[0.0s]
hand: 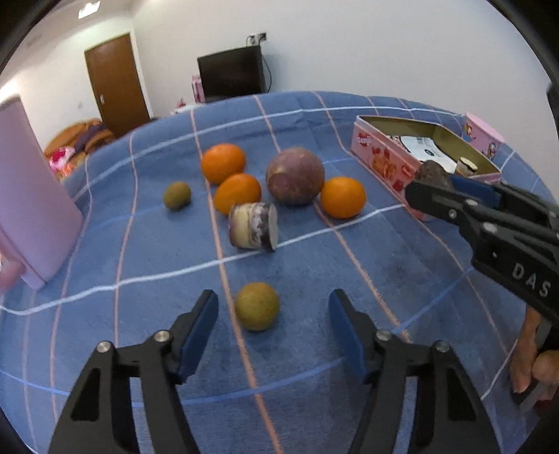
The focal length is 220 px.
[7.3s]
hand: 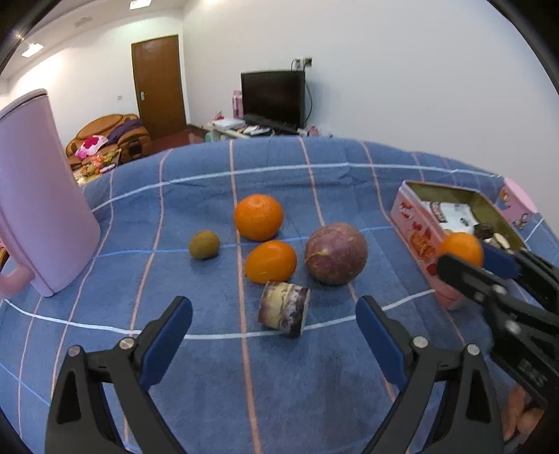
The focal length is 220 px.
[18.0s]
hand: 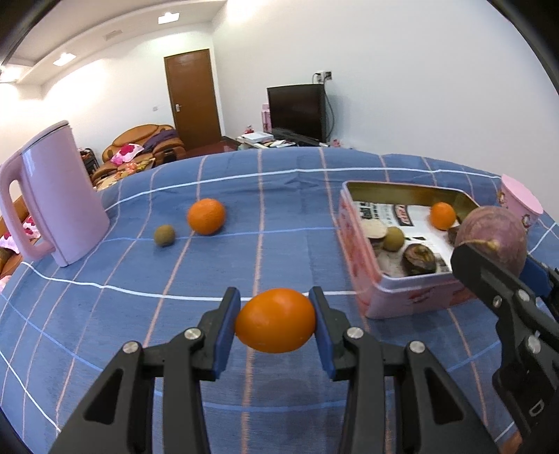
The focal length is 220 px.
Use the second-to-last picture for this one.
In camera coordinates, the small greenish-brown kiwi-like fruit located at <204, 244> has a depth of 18.2 cm.
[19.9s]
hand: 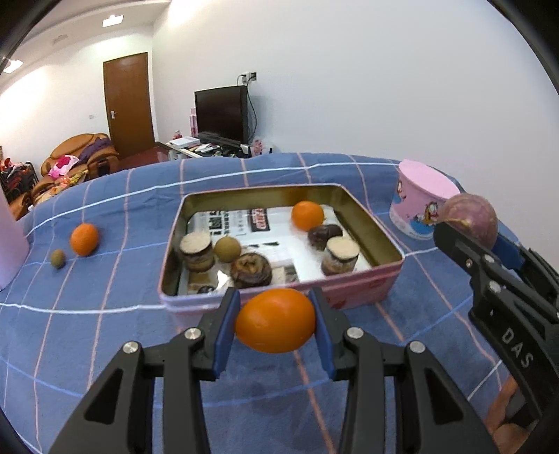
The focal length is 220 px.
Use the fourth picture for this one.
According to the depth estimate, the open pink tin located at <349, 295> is 15.9 cm from the camera.
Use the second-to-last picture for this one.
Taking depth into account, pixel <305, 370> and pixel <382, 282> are 7.9 cm apart.
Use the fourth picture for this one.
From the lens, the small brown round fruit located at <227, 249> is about 20.5 cm away.
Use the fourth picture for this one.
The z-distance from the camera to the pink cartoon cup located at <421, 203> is 22.4 cm.
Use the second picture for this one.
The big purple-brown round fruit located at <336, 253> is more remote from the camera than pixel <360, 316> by 3.8 cm.
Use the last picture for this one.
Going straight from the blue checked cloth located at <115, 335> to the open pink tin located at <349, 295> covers 20.8 cm.
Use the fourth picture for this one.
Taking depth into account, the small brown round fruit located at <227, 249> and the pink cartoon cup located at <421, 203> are 24.1 cm apart.
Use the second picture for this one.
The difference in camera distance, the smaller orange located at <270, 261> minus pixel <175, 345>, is 7.3 cm.
